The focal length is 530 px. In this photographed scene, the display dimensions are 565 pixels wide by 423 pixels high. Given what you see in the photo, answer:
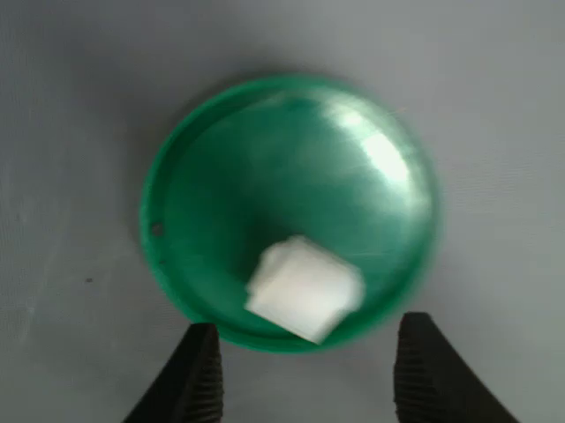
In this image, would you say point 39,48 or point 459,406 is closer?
point 459,406

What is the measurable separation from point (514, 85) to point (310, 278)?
0.282 feet

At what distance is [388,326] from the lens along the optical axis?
0.196m

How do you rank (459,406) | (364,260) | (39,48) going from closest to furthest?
(459,406)
(39,48)
(364,260)

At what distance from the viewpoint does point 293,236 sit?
18.0 centimetres

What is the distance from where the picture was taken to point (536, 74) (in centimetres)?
16.3

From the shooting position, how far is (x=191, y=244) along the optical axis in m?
0.180

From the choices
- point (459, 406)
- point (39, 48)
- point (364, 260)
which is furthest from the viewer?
point (364, 260)

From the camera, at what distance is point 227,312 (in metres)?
0.189

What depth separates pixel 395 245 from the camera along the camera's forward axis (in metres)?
0.181

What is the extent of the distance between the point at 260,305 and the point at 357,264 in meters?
0.036

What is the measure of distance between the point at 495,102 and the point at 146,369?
5.99 inches

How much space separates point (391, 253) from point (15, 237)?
0.126 metres

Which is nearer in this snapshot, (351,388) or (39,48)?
(39,48)

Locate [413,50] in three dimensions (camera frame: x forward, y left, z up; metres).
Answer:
(0.160, -0.039, 0.048)

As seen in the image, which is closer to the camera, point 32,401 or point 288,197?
point 288,197

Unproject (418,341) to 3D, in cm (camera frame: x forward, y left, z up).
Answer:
(15.5, -3.9, -3.8)

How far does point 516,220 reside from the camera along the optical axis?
0.595 feet

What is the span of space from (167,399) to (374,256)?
8.5 cm

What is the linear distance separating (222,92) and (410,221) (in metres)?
0.074

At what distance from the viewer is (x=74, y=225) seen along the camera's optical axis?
0.588 feet

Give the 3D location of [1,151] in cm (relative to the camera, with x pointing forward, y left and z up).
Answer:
(17.0, 8.8, 1.9)

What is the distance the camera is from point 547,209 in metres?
0.180
